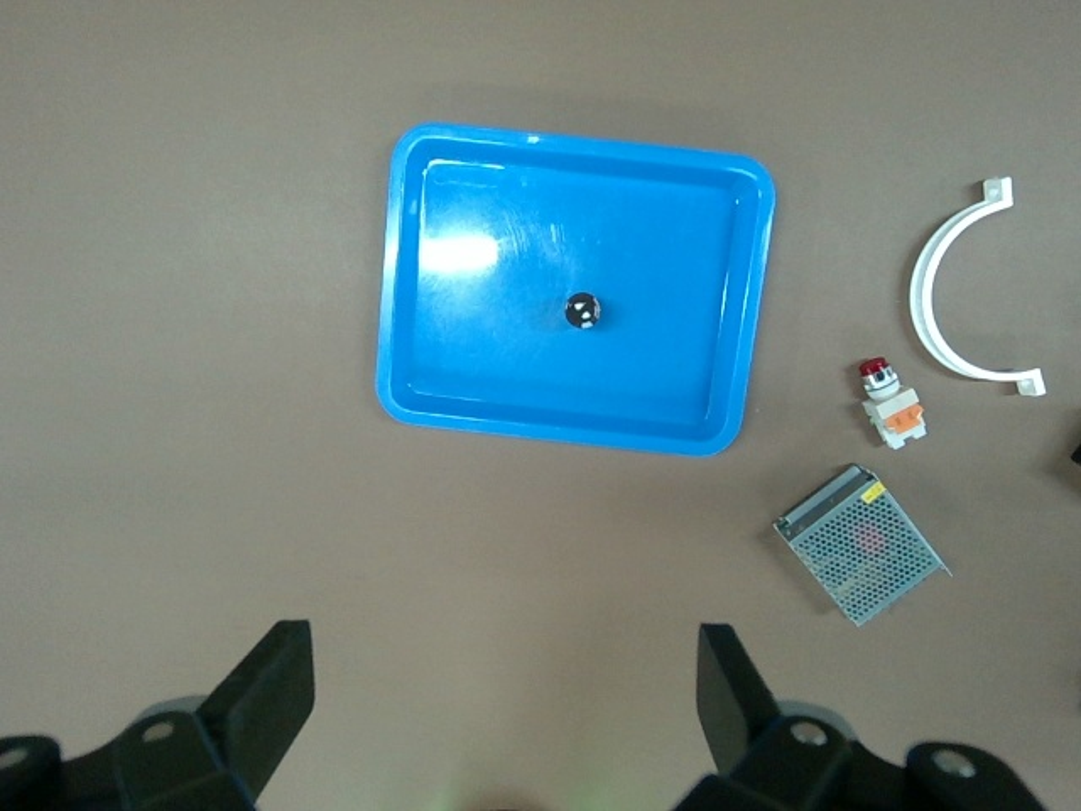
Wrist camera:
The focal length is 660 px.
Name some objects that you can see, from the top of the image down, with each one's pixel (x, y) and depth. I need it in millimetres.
1. white curved plastic part: [999, 196], 564 mm
2. blue plastic tray: [543, 286], 601 mm
3. black dotted ball: [583, 310], 554 mm
4. white toy figure: [896, 411], 584 mm
5. metal power supply: [852, 534], 595 mm

